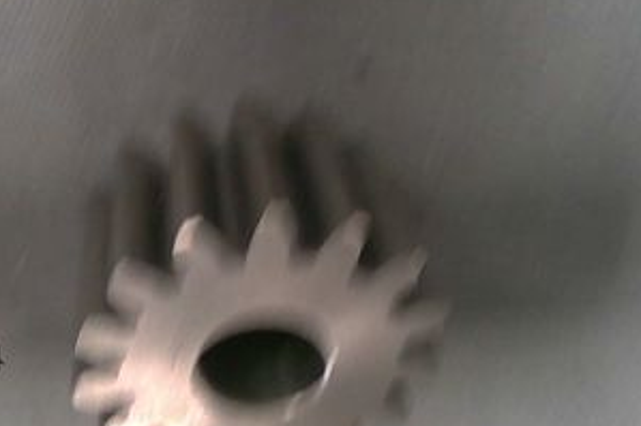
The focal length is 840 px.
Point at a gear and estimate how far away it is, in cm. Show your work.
Location: (234, 364)
Opposite edges: (113, 272), (414, 348)
Size in the image = √((414 − 113)² + (348 − 272)²) = 310 px
Real size ≈ 3.6 cm
Distance from the camera = focal length × real size / size in the image = 840 × 3.6 / 310 = 9.8 cm
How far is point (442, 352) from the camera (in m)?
0.13
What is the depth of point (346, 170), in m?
0.11
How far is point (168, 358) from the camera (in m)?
0.09
